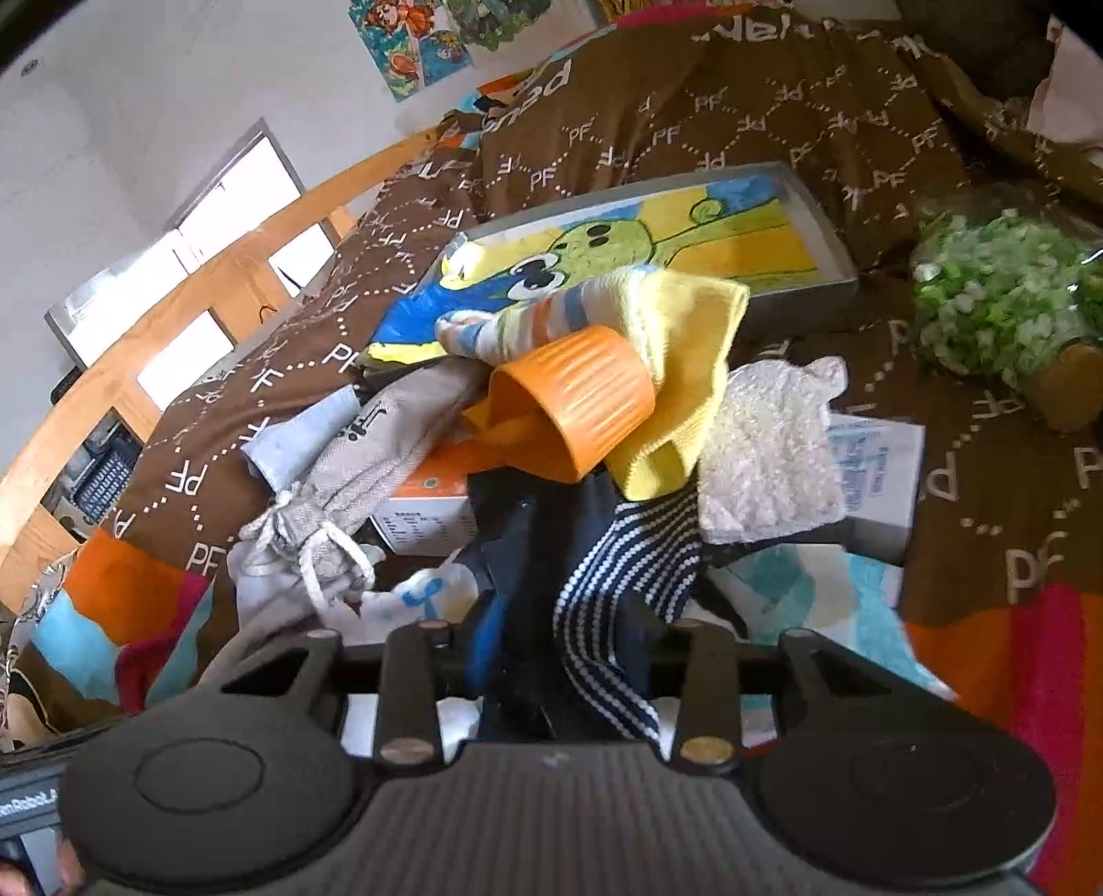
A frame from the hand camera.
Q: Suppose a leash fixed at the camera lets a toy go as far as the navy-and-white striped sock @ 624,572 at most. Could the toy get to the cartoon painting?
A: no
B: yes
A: A: no
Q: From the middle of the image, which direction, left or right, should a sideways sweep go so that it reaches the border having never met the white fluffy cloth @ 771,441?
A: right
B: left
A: B: left
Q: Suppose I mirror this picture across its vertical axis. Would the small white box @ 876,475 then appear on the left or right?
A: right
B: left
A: B: left
